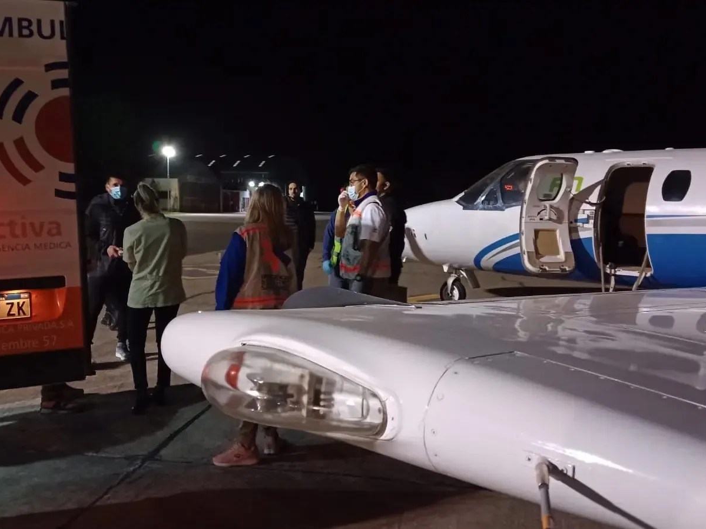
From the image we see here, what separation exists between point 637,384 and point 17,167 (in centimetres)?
379

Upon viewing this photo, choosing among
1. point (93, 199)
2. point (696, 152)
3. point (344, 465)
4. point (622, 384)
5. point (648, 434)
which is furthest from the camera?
point (696, 152)

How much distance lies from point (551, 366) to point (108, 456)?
3.83 meters

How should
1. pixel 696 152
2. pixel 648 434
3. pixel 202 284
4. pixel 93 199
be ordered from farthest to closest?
pixel 202 284 > pixel 696 152 > pixel 93 199 > pixel 648 434

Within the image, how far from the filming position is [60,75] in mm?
4258

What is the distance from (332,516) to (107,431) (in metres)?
2.03

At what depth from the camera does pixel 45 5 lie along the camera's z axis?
13.6 feet

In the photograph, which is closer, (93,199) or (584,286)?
(93,199)

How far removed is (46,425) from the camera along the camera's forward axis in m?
5.15

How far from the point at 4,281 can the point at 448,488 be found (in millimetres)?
2832

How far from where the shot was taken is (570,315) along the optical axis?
91.7 inches

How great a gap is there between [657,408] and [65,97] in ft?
13.1

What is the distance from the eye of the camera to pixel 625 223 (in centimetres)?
1067

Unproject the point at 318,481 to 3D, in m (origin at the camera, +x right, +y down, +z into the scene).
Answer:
(-0.21, 1.29, 4.26)

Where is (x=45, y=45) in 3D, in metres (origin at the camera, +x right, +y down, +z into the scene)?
(-1.79, -1.28, 4.18)

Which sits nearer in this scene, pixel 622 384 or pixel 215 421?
pixel 622 384

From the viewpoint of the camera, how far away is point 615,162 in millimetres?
9282

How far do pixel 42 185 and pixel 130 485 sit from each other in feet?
6.00

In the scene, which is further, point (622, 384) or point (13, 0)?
point (13, 0)

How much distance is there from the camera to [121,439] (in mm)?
4890

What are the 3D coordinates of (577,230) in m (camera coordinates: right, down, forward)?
(3.03, -0.45, 9.63)

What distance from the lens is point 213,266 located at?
14388 mm

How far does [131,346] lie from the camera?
533cm
